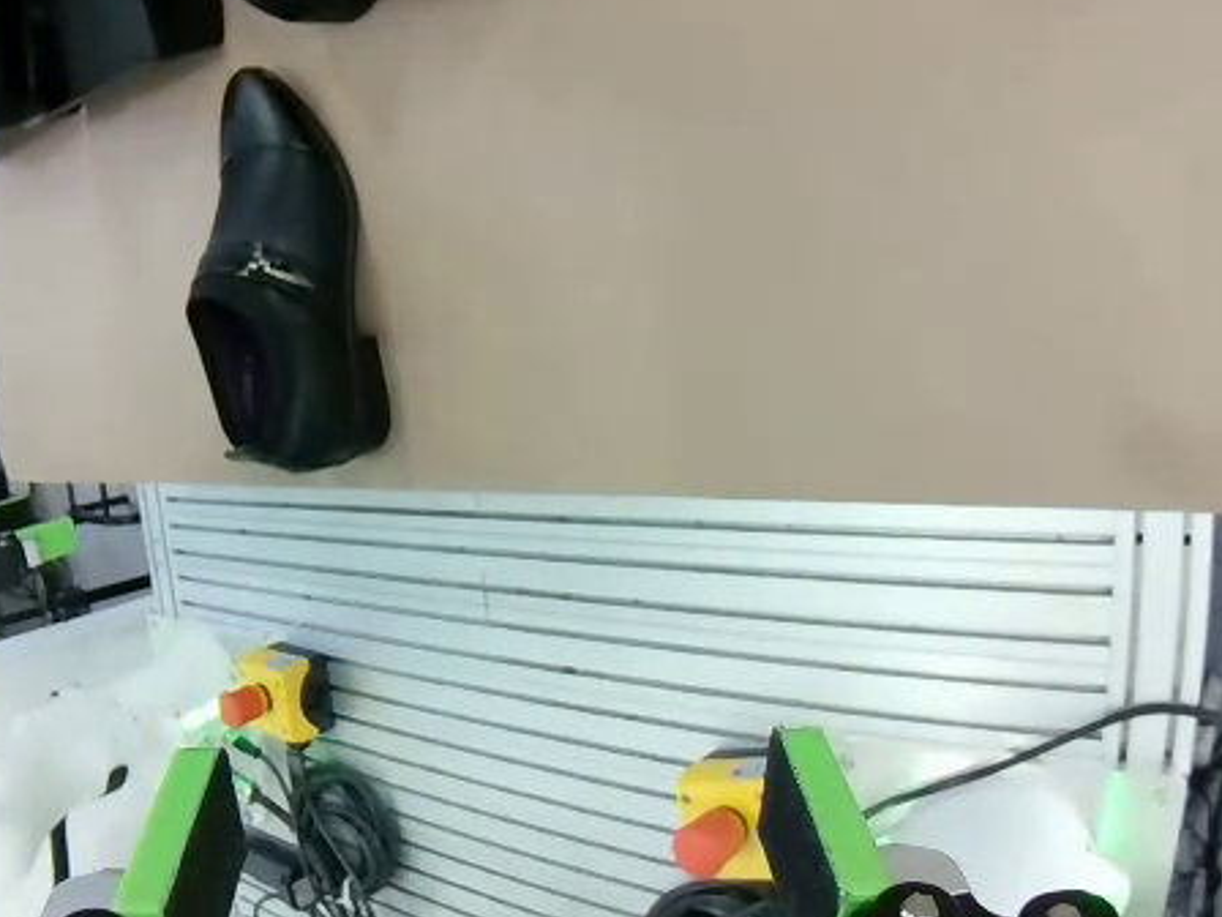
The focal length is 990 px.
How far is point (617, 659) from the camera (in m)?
0.72
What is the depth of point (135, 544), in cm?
264.0
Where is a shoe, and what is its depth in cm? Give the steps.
Location: (301, 391)
Edges: (194, 282), (355, 257)
Size in pixels = sqrt((355 - 194)^2 + (282 - 257)^2) = 163 px
Actual size: about 10.1 cm
Depth = focal length * actual size / size in pixels = 990 * 10.1 / 163 = 61.3 cm
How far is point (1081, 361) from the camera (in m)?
0.37
